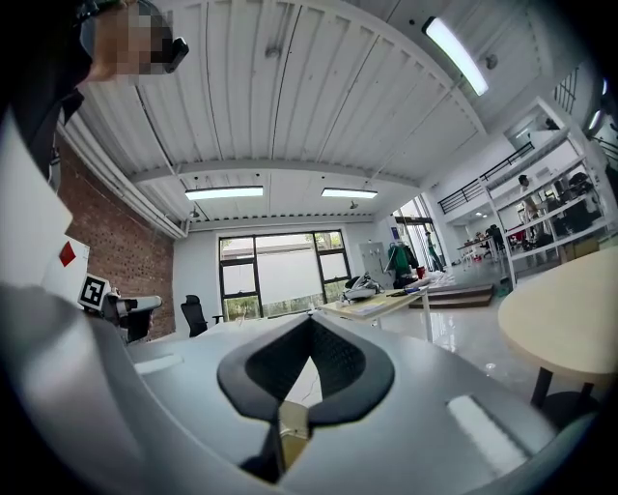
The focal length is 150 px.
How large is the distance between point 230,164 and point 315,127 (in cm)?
122.6

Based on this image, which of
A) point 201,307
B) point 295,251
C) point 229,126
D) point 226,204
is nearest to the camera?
point 229,126

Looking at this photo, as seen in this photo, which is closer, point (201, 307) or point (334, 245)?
point (201, 307)

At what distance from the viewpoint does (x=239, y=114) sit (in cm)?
116.7

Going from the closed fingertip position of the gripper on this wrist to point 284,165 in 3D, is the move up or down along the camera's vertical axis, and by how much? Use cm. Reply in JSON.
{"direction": "up", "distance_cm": 115.4}

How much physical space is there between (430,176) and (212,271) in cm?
534.0

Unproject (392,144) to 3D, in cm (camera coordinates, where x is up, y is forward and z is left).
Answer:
(154.4, 187.2, -123.8)

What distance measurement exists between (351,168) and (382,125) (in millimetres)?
875

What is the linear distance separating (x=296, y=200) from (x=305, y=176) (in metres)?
0.759

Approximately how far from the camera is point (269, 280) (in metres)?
3.416

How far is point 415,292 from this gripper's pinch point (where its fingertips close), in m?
1.591

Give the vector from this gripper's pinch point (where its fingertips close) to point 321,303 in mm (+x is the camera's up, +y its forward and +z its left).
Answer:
(-1510, 3486, -195)

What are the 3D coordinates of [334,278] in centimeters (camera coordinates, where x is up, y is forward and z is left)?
(-99.4, 389.1, -57.0)

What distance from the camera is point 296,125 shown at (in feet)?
4.783

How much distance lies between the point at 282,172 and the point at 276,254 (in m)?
2.216

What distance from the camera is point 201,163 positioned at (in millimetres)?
1574

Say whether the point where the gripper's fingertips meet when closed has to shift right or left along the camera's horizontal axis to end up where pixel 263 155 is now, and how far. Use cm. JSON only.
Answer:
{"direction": "left", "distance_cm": 70.3}

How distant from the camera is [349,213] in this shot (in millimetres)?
4144

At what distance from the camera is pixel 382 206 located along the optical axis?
401.2 cm

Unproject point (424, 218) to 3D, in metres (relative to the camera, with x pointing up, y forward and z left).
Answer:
(0.981, 5.164, -4.592)

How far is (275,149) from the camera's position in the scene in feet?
5.739

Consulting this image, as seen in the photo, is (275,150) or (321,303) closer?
(275,150)

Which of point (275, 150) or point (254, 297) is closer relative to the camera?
point (275, 150)

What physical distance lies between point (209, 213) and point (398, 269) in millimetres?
5167

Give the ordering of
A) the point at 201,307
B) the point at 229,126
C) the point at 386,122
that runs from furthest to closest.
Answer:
the point at 201,307 → the point at 386,122 → the point at 229,126

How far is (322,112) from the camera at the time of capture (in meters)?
1.339

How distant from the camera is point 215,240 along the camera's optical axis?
122.32 inches
